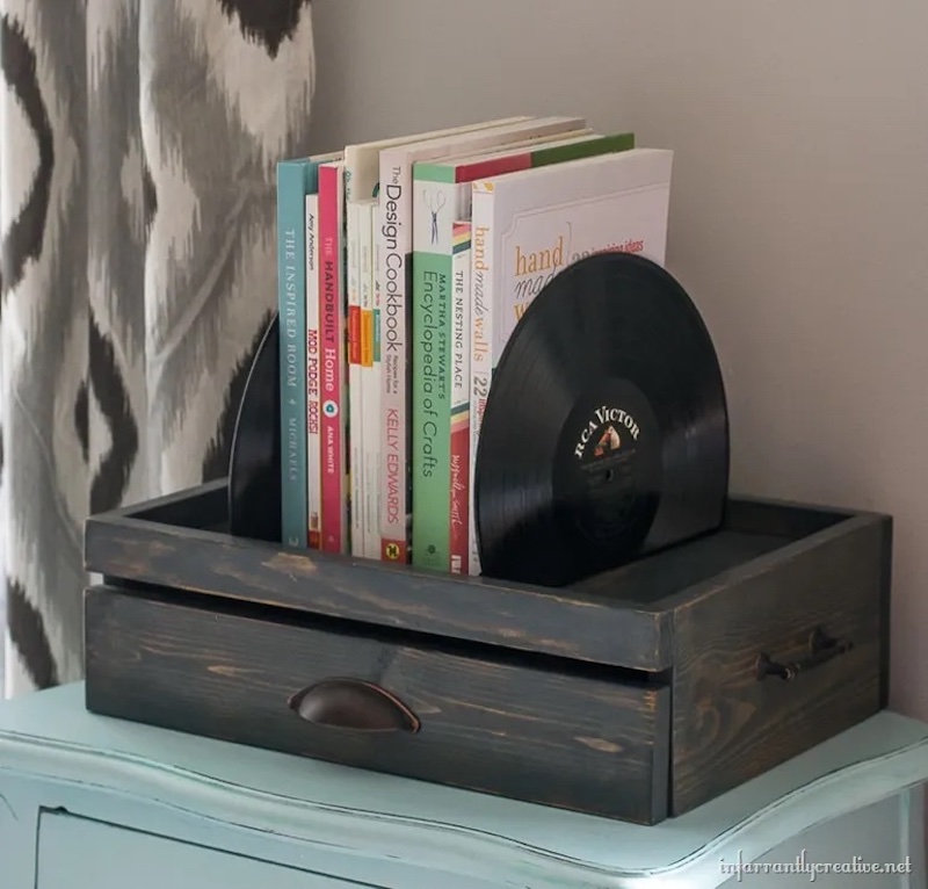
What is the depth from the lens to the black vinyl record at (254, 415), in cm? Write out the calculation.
Edges: (270, 319), (270, 542)
Real size across the view ≈ 15.1 cm
Apparent size = 542 − 319 = 223 px
Focal length ≈ 3070 px
Distance = focal length × real size ÷ apparent size = 3070 × 15.1 ÷ 223 = 207.9 cm
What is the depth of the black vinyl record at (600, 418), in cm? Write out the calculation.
Edges: (600, 252), (600, 573)
Real size across the view ≈ 21.3 cm
Apparent size = 573 − 252 = 321 px
Distance = focal length × real size ÷ apparent size = 3070 × 21.3 ÷ 321 = 203.7 cm
